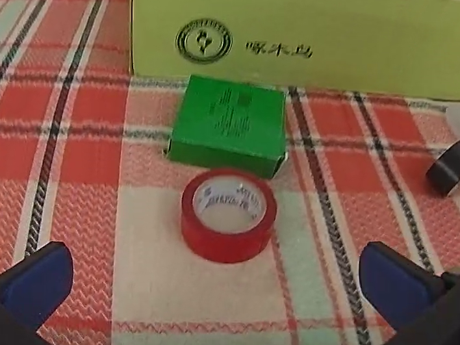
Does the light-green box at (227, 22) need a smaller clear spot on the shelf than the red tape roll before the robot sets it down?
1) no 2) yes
1) no
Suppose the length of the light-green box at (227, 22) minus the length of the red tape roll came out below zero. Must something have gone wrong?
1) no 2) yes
2) yes
